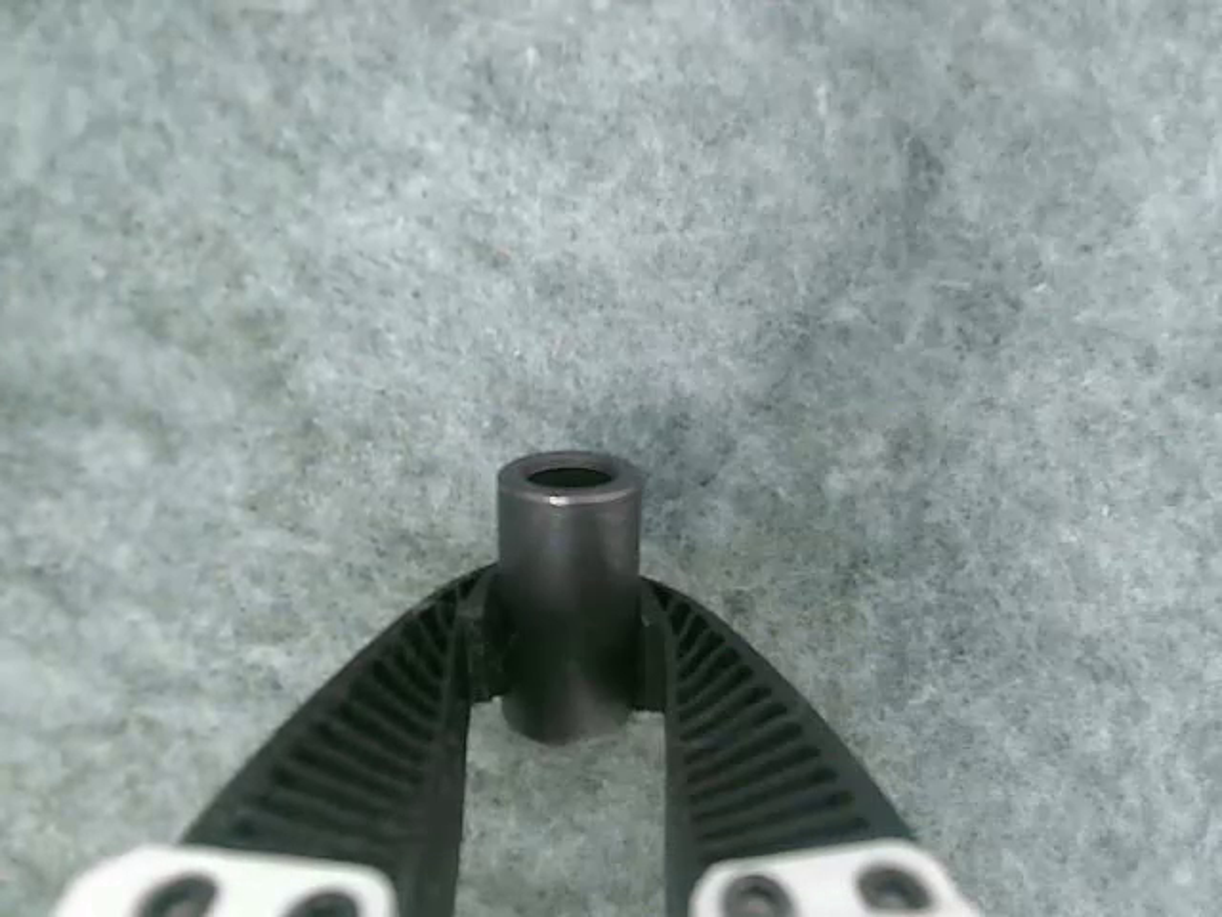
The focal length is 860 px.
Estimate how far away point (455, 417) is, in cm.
13.5
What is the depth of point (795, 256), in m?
0.145
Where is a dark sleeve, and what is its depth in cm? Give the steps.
Pixel: (568, 556)
Edge pixels: (570, 451), (570, 742)
Apparent span = 742 − 451 = 291 px
Physical span ≈ 3.9 cm
Distance from the camera = focal length × physical span / apparent span = 860 × 3.9 / 291 = 11.5 cm
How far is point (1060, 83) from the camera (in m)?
0.155
